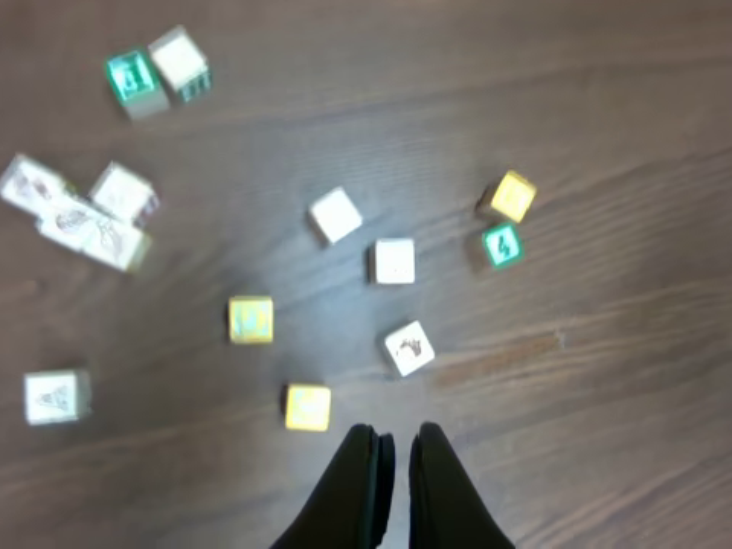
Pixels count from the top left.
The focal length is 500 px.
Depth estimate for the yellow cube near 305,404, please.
35.6 centimeters

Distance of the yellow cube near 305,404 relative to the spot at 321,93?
24.5 centimeters

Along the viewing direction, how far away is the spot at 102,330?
36.3 centimeters

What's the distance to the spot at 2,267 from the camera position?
35.4 centimeters

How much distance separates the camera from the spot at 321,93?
40.4 centimeters

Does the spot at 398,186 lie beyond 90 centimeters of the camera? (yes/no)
no

